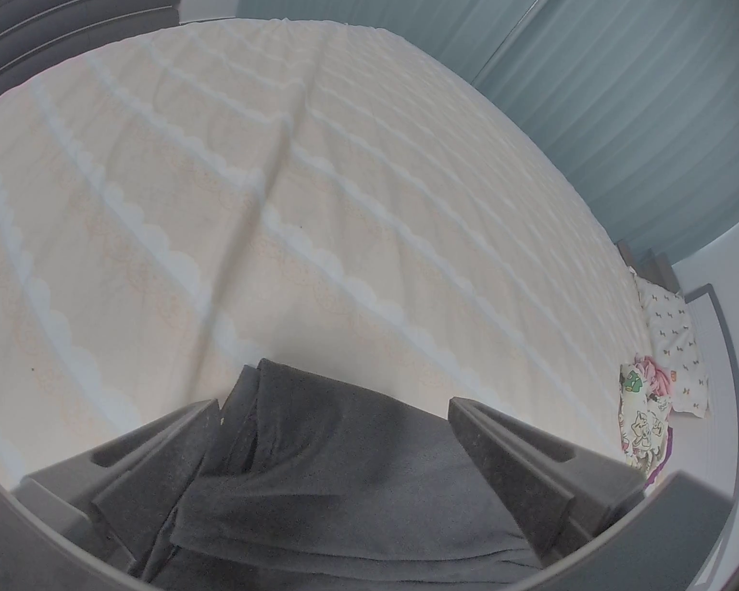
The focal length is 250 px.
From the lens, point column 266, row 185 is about 16 centimetres away.
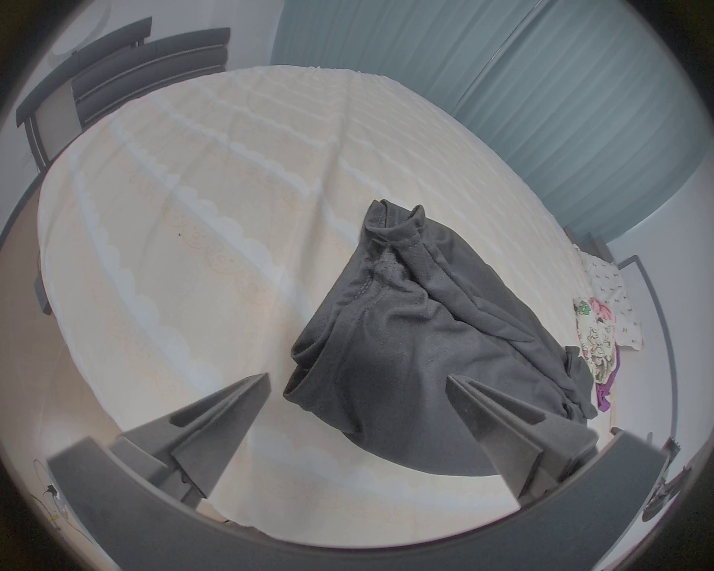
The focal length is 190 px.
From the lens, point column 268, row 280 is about 12 centimetres away.
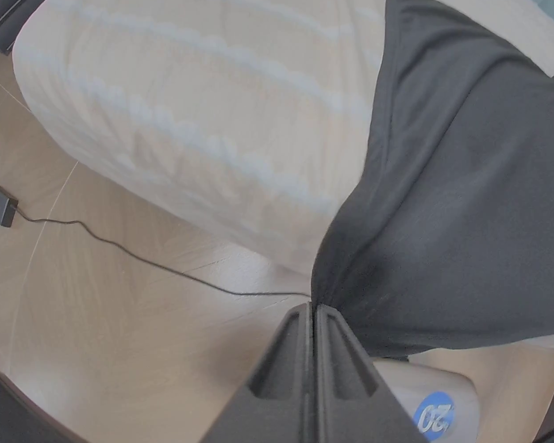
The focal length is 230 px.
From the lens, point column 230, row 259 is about 57 centimetres away.
